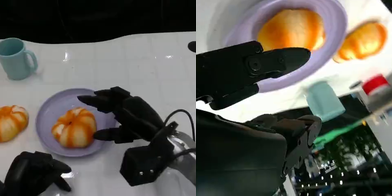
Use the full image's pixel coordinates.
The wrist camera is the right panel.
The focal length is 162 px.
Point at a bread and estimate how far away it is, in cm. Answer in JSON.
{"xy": [292, 28], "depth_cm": 18.5}
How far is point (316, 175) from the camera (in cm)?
414.7
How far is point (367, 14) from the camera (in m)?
0.271
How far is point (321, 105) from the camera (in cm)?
43.8
